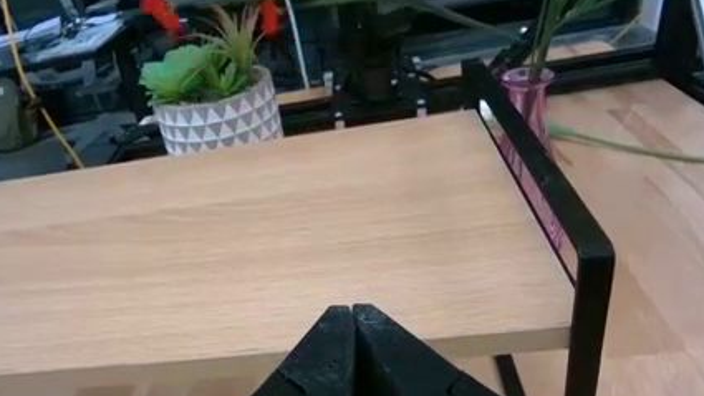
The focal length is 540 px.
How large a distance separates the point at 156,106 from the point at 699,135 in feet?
1.859

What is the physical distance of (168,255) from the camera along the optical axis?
264 millimetres

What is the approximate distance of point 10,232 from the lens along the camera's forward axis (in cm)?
30.6

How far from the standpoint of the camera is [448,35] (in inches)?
40.45

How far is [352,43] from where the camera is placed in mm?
700

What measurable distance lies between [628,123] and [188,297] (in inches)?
22.72

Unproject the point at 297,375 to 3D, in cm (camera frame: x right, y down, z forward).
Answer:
(-0.8, 2.5, 7.2)

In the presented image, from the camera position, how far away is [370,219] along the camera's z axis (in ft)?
0.885

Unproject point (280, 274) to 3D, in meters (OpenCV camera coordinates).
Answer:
(-0.033, 0.035, 0.239)

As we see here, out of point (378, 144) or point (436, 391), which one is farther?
point (378, 144)

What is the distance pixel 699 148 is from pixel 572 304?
46.8cm

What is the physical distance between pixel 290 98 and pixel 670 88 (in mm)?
496

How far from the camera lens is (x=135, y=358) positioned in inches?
8.01

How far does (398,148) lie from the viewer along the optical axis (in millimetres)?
333

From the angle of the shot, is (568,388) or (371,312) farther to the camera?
(568,388)

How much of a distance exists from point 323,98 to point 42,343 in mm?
616

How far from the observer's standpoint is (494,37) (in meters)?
1.001

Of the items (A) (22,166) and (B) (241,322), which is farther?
(A) (22,166)

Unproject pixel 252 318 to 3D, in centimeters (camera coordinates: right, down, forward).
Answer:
(-4.2, 5.0, 21.6)

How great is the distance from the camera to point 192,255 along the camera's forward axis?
262mm

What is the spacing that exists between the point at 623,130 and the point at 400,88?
0.274m

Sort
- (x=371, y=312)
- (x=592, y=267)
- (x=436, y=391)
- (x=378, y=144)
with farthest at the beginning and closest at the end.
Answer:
1. (x=378, y=144)
2. (x=592, y=267)
3. (x=371, y=312)
4. (x=436, y=391)

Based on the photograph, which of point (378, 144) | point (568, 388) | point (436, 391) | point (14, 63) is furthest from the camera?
point (14, 63)
